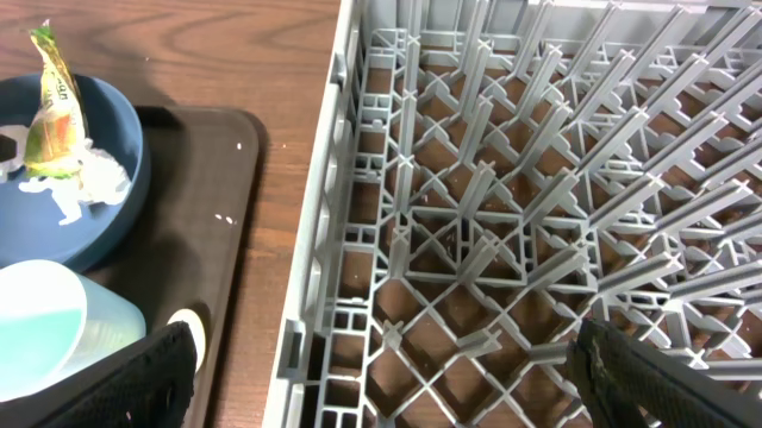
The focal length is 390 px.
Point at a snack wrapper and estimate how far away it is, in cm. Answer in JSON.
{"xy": [56, 137], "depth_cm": 31.5}
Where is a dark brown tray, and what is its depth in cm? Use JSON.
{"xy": [168, 269], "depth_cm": 31.6}
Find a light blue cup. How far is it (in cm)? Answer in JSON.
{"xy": [62, 333], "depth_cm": 26.9}
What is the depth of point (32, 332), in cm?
25.7
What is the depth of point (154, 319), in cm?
30.0
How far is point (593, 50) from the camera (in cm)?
35.6
